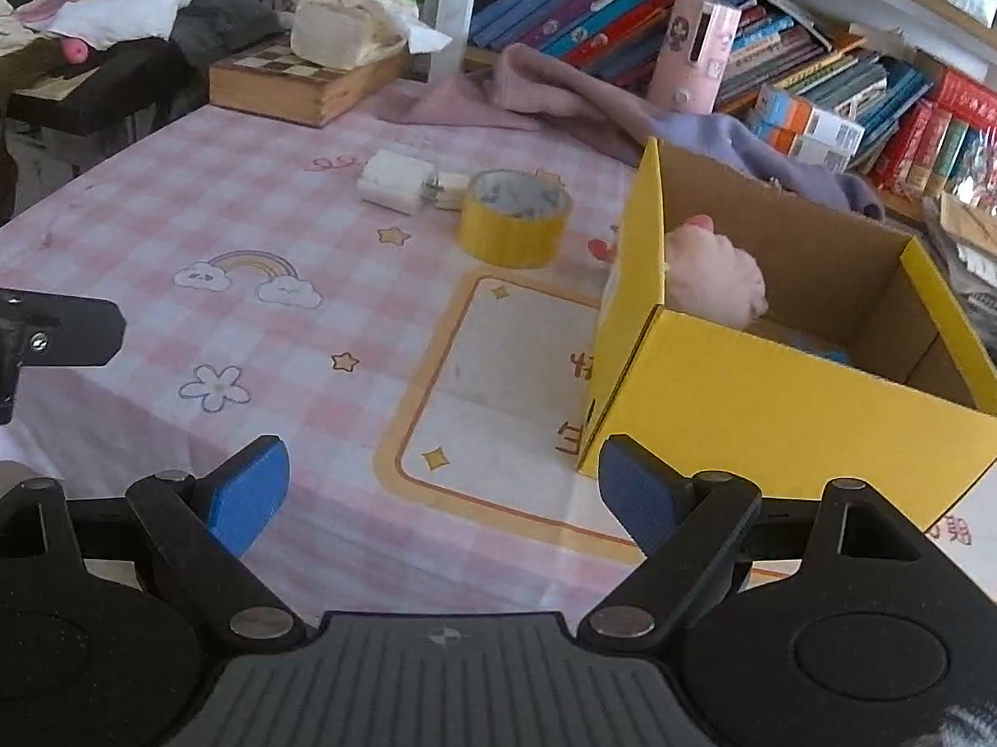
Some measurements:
**Is it accurate to tell a viewer of this photo that the yellow tape roll sits on the left side of the pink plush toy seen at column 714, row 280? Format: JSON**
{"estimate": "yes"}

**If this camera image were flipped horizontally twice, which side of the yellow tape roll would the pink plush toy be on: right or left? Format: JSON**
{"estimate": "right"}

